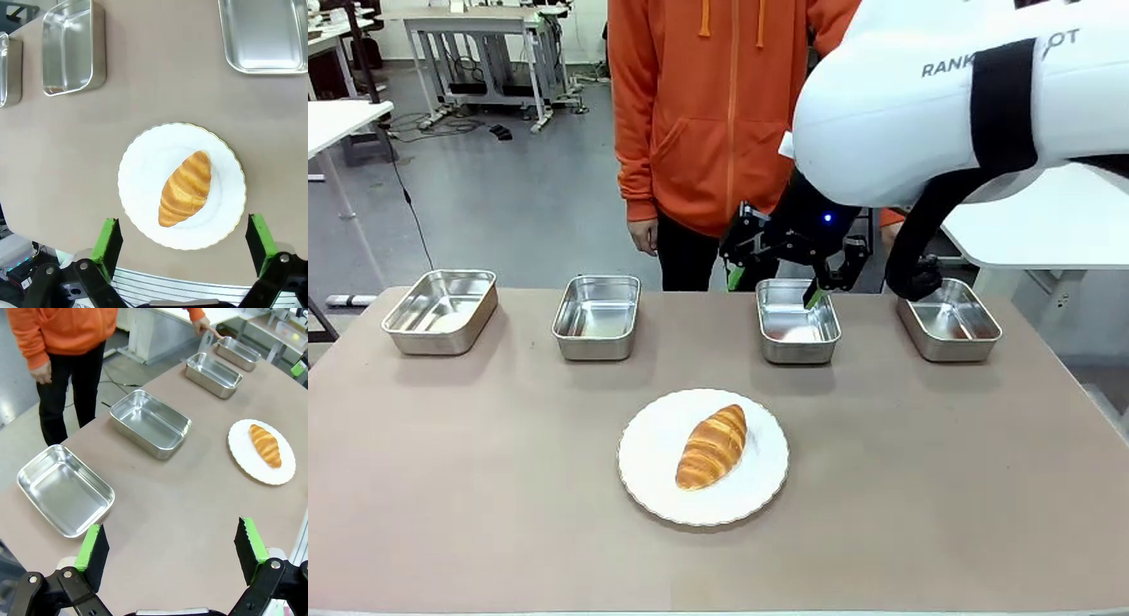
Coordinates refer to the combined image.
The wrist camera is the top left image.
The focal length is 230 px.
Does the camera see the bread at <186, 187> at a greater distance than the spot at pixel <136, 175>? No.
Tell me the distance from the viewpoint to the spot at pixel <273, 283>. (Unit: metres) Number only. 0.074
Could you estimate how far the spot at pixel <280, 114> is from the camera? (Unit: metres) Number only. 0.305
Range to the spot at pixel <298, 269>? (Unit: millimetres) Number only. 81
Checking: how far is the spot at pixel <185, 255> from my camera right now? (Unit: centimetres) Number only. 40.8
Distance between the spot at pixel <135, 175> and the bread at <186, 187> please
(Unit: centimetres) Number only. 10.6
